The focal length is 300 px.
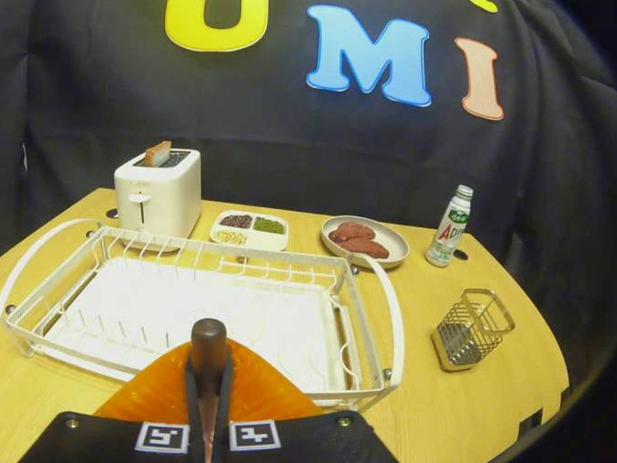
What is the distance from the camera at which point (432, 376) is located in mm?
338

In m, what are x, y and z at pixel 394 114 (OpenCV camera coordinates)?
(0.262, -0.358, 0.757)

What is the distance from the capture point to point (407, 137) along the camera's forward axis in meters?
0.79

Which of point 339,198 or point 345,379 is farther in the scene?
point 339,198

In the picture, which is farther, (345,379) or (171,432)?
(345,379)

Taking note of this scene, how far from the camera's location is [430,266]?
656 mm

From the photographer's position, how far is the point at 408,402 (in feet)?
0.96

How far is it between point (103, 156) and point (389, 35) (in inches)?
35.96

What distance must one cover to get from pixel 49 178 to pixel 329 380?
95.6 centimetres

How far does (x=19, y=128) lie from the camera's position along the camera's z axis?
522 millimetres

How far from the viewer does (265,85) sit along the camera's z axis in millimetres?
678

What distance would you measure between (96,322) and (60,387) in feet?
0.41

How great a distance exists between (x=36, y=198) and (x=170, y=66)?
65.3 centimetres

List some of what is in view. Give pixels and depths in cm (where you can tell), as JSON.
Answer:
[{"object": "white dish rack", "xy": [203, 305], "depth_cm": 39.0}, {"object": "orange plate", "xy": [168, 397], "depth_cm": 8.2}, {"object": "wire basket", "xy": [470, 331]}, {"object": "spoon", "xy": [208, 351], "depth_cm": 9.9}]

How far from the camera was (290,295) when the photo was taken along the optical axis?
1.493ft

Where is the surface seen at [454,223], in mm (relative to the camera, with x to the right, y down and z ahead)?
(325, -18, 602)

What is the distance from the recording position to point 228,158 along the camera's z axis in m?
0.74

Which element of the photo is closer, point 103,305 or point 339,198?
point 103,305
